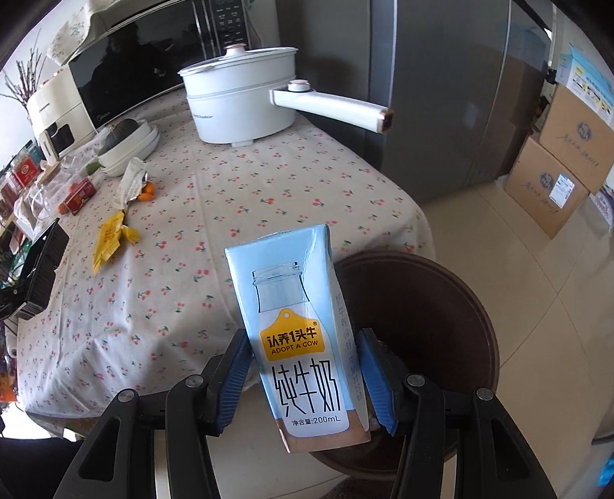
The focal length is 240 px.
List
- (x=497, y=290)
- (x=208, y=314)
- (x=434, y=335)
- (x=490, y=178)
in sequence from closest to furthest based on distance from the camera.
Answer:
(x=208, y=314) → (x=434, y=335) → (x=497, y=290) → (x=490, y=178)

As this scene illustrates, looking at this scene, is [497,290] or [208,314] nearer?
[208,314]

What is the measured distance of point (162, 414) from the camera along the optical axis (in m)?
0.06

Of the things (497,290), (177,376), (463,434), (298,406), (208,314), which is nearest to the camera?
(463,434)

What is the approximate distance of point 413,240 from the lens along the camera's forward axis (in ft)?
1.00

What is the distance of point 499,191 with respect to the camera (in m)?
0.79

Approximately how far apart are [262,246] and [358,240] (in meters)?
0.18

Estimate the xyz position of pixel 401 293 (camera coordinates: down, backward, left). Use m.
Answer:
(0.059, -0.319, -0.131)

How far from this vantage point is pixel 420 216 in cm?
30.6

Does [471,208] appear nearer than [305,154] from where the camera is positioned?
No

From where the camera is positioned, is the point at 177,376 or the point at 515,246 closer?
the point at 177,376

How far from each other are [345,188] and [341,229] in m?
0.08

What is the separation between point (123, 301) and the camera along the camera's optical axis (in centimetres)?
23.7

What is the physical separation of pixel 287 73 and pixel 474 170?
695 millimetres

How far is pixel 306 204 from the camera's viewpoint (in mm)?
308

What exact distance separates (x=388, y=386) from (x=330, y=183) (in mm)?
301

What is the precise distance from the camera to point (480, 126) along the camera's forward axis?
1.696 feet

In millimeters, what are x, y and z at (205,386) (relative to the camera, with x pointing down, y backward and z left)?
(45, -67, 34)

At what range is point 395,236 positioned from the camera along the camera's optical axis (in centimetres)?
29.1

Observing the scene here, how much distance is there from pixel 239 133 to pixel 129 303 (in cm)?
34.3

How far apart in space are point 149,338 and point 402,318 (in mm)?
350

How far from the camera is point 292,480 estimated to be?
326 millimetres

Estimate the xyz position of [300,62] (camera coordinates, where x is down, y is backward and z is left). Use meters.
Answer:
(-0.585, -0.598, 0.018)
